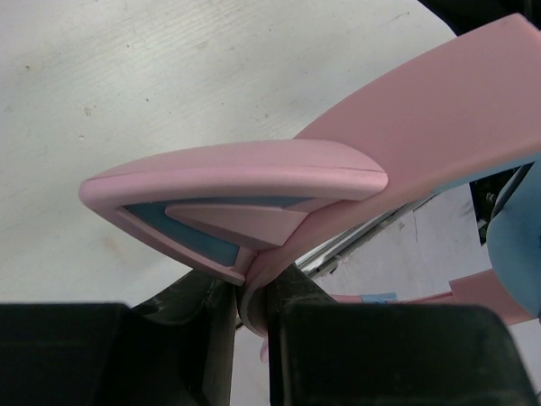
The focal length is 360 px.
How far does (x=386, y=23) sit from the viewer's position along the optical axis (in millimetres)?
348

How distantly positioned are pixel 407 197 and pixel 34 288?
0.30 metres

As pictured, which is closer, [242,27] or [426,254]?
[242,27]

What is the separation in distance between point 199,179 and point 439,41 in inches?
15.70

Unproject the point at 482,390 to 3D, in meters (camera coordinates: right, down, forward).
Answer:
(0.018, 0.016, 0.029)

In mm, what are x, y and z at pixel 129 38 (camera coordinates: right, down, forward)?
(-106, -123, 263)

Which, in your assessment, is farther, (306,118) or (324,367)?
(306,118)

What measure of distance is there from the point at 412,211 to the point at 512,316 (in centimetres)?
24.8

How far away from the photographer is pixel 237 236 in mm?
90

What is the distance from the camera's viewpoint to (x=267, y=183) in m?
0.07

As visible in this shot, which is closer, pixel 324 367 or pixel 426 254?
pixel 324 367

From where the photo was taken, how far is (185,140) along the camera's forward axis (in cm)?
29.5

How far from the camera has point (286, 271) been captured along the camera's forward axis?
10.3cm

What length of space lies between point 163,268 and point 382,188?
27.0 cm

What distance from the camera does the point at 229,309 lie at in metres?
0.11

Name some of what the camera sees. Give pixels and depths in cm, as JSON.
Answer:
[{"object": "pink headband", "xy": [436, 105], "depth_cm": 7.4}]

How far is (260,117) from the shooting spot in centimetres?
31.6

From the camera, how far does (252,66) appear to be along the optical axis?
30.4 cm
